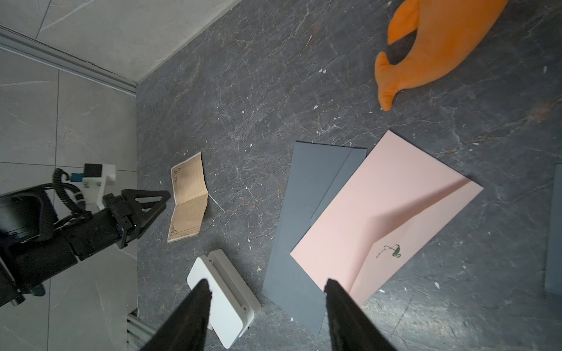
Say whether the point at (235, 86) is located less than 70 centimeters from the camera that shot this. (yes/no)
yes
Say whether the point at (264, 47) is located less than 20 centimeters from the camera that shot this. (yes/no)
no
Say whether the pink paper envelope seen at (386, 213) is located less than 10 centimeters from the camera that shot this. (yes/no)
no
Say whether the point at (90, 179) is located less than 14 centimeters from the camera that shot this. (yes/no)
no
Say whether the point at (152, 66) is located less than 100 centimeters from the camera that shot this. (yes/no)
yes
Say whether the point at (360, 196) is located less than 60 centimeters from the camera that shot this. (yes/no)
yes
